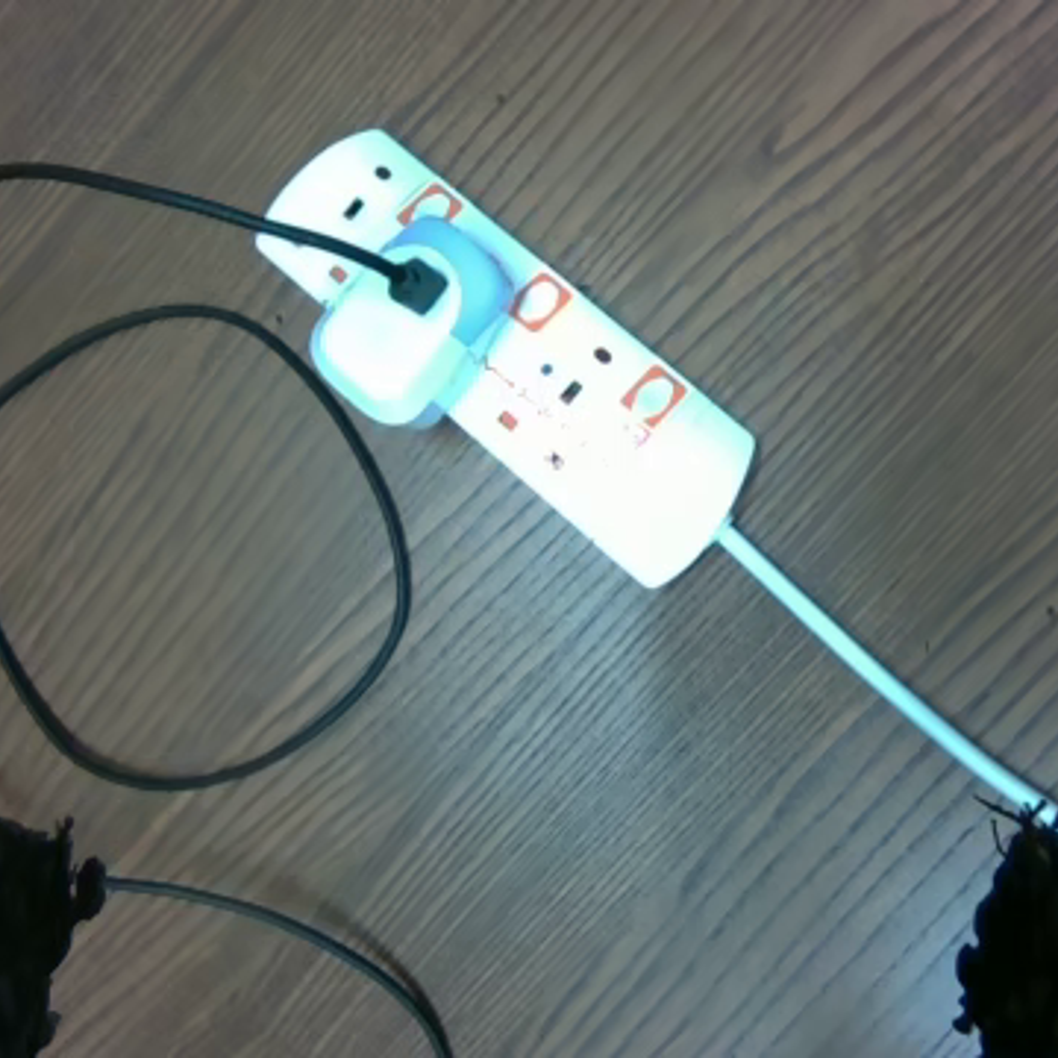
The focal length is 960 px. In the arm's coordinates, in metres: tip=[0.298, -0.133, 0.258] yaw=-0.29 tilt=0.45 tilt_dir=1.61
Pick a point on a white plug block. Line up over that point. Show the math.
White plug block: pixel (612, 436)
Where the gripper would land: (649, 615)
Offset right in the picture: about -0.012 m
Offset up in the picture: about 0.065 m
Picture right, in the arm's axes = (cos(yaw), sin(yaw)) = (cos(-0.29), sin(-0.29)) = (0.958, -0.286)
Picture up, in the arm's axes = (-sin(yaw), cos(yaw)) = (0.286, 0.958)
Move = offset right * picture right + offset up * picture up = -0.012 * (0.958, -0.286) + 0.065 * (0.286, 0.958) = (0.007, 0.066) m
Target = tip + move = (0.298, -0.133) + (0.007, 0.066) = (0.305, -0.067) m
Distance to move = sqrt(0.007^2 + 0.066^2) = 0.066 m
Lined up before the move (within 0.02 m)? 0.066 >= 0.02, so no
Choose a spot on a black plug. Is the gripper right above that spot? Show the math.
Black plug: pixel (415, 289)
Where the gripper would land: (649, 615)
Offset right in the picture: about -0.071 m
Offset up in the picture: about 0.109 m
Picture right, in the arm's axes = (cos(yaw), sin(yaw)) = (cos(-0.29), sin(-0.29)) = (0.958, -0.286)
Picture up, in the arm's axes = (-sin(yaw), cos(yaw)) = (0.286, 0.958)
Move = offset right * picture right + offset up * picture up = -0.071 * (0.958, -0.286) + 0.109 * (0.286, 0.958) = (-0.037, 0.125) m
Target = tip + move = (0.298, -0.133) + (-0.037, 0.125) = (0.261, -0.008) m
Distance to move = sqrt((-0.037)^2 + 0.125^2) = 0.130 m
Lined up (within 0.02 m)? 0.130 >= 0.02, so no
